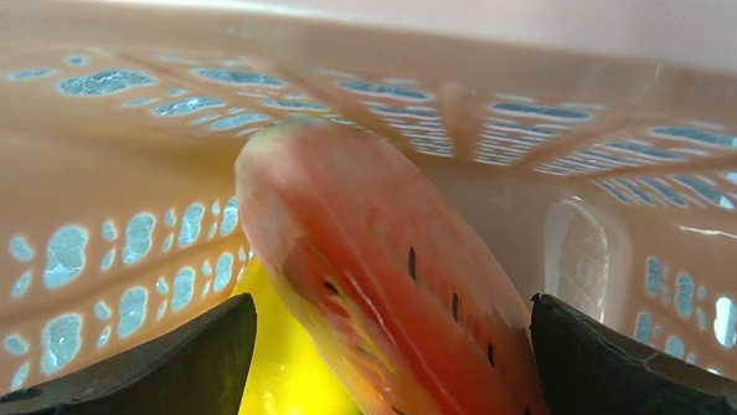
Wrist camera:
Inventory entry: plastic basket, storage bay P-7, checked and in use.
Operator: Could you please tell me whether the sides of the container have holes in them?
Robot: Yes, the sides of the container have many holes.
Operator: Measure how far the red watermelon wedge near (410, 319) is from the gripper's fingertips. (in inches) Answer in JSON.
Robot: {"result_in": 1.9}
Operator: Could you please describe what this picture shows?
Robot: A red item with dark seed-like marks, resembling a slice of watermelon, lies with something bright yellow inside a pale plastic basket with holes in its sides, with dark gripper fingers at the lower edges.
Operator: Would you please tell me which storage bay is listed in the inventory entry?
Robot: The listed storage bay is P-7.
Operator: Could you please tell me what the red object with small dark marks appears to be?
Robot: It appears to be a wedge of watermelon, possibly a toy one.
Operator: I need to center on the point near (292, 394). Shift left or right? Answer in JSON.
Robot: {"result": "left"}
